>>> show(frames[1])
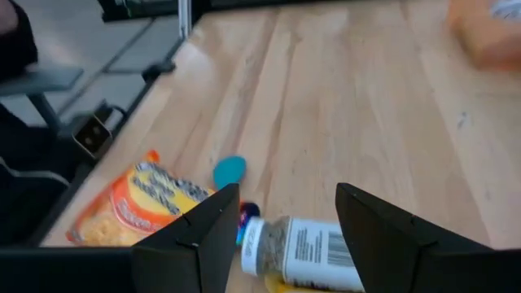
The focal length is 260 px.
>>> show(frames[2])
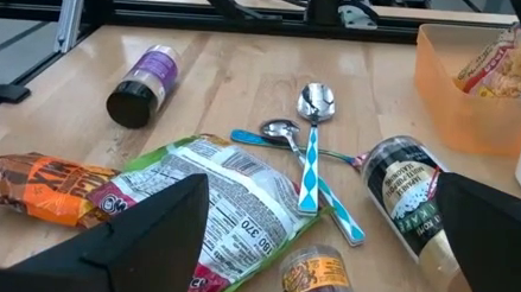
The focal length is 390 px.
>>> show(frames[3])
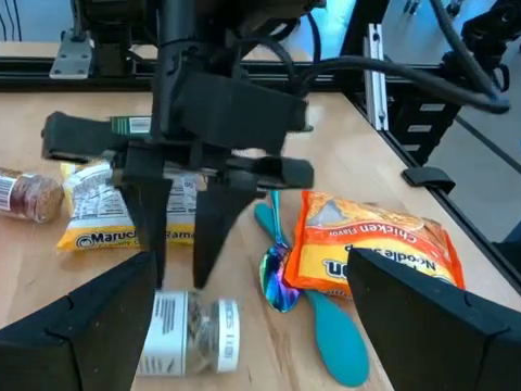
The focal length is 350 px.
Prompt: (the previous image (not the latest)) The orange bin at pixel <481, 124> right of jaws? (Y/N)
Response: Y

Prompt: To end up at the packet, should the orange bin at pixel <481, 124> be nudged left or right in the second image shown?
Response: left

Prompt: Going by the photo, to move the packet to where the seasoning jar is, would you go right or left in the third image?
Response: left

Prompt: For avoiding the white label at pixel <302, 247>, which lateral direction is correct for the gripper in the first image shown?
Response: left

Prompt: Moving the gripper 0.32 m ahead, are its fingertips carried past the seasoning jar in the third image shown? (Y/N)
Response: Y

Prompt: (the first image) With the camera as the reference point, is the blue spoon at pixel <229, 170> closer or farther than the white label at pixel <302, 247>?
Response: farther

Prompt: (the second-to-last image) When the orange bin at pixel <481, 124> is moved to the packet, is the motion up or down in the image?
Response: down

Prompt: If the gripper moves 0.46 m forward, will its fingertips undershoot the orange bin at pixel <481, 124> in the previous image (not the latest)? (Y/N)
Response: N

